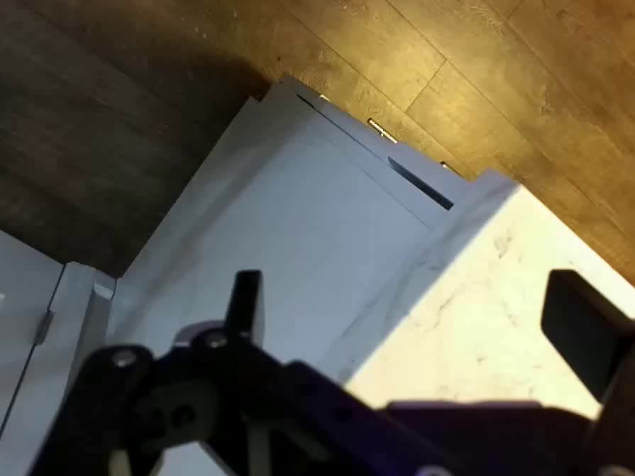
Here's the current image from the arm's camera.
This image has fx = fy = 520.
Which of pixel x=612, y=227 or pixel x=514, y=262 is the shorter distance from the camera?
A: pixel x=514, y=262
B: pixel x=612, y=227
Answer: A
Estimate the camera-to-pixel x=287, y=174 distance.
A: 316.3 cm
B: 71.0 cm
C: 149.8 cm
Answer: B
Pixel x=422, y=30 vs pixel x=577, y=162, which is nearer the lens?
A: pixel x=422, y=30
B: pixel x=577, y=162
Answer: A
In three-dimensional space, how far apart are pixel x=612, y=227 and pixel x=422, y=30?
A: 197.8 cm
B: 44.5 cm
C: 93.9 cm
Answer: C
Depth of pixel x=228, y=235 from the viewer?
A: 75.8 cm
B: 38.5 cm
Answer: A
